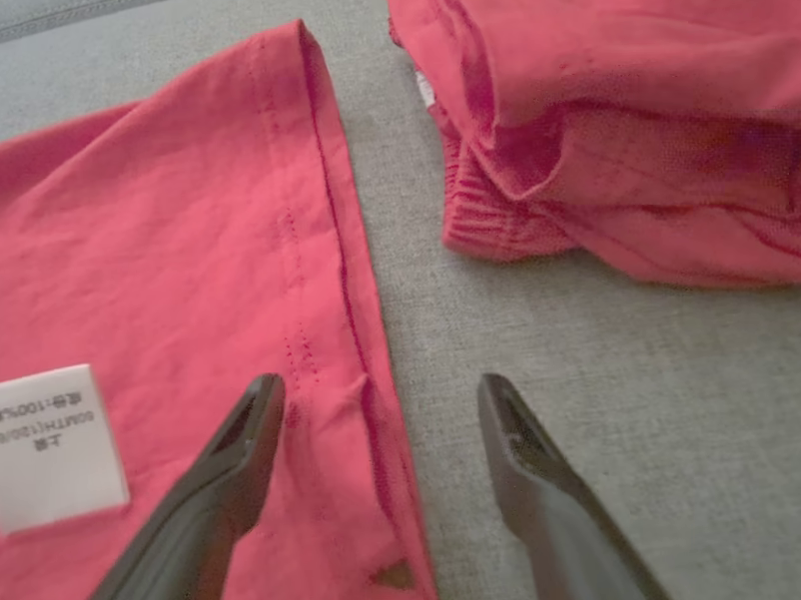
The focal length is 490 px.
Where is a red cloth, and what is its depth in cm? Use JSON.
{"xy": [136, 245], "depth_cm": 15.1}
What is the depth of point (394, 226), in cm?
15.2
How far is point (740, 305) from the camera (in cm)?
12.5
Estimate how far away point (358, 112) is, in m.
0.184
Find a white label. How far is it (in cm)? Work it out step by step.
Location: (42, 439)
Opposite edges: (27, 376), (63, 518)
Apparent size = √((63 - 27)² + (518 - 376)²) = 146 px
Actual size ≈ 3.2 cm
Depth = focal length · actual size / apparent size = 490 · 3.2 / 146 = 10.7 cm
